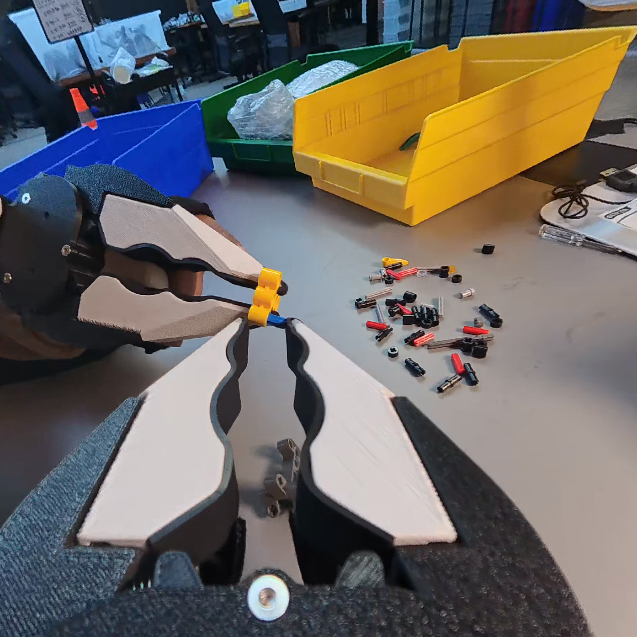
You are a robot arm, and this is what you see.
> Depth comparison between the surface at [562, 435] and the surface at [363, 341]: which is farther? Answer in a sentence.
Between the surface at [562, 435] and the surface at [363, 341], the more distant from the lens is the surface at [363, 341].
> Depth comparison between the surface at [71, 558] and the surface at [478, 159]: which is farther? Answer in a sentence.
Between the surface at [71, 558] and the surface at [478, 159], the more distant from the lens is the surface at [478, 159].
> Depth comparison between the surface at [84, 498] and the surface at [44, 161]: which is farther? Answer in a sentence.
Between the surface at [84, 498] and the surface at [44, 161], the more distant from the lens is the surface at [44, 161].
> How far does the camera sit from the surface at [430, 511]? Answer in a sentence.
The camera is separated from the surface at [430, 511] by 6.7cm.
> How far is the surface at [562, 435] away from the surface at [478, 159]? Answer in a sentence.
The segment joining the surface at [562, 435] and the surface at [478, 159] has a length of 29.6cm.
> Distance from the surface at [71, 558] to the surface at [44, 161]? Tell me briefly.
Straight-line distance, the surface at [44, 161] to the surface at [71, 558]: 66.0cm.
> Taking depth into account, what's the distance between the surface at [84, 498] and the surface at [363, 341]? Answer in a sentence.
The distance separating the surface at [84, 498] and the surface at [363, 341] is roughly 23.9cm.
